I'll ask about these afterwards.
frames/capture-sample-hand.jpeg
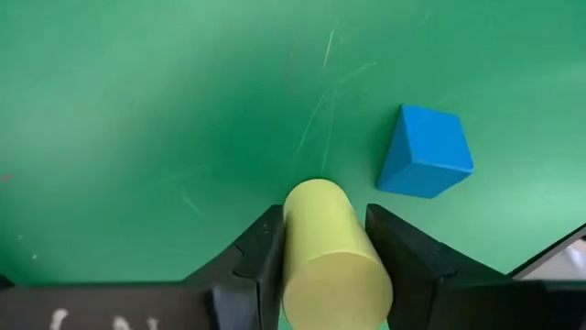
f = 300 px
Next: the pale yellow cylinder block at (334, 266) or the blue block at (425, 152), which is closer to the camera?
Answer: The pale yellow cylinder block is closest.
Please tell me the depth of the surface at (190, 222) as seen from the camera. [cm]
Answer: I'd estimate 11.4 cm.
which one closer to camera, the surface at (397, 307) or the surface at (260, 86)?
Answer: The surface at (397, 307), by the look of it.
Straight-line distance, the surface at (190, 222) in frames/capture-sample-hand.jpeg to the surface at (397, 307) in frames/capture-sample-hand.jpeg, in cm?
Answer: 7.8 cm or so.
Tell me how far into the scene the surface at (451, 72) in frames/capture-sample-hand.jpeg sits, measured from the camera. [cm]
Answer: Approximately 12.1 cm.
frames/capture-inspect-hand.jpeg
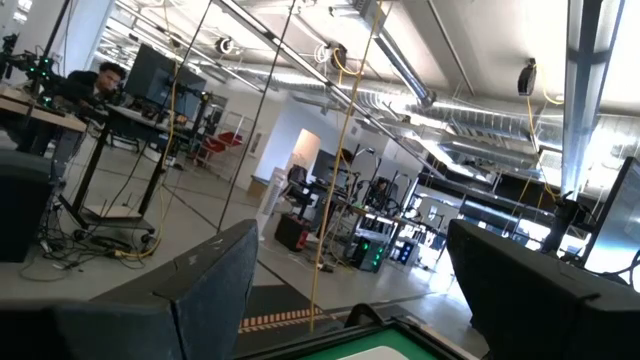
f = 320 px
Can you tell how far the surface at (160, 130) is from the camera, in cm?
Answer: Depth: 250.6 cm.
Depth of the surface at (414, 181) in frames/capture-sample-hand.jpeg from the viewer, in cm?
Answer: Its depth is about 12.1 cm.
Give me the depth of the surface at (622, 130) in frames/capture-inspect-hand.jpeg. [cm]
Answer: About 336.5 cm from the camera.
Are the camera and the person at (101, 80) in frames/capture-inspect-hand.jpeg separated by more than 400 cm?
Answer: No
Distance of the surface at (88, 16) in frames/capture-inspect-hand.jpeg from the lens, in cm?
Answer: Somewhere near 281.0 cm.
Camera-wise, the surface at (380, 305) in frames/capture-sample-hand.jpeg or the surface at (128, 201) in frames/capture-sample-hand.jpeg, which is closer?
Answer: The surface at (380, 305) in frames/capture-sample-hand.jpeg.
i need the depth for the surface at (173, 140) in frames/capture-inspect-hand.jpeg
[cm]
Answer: 257.2 cm from the camera.
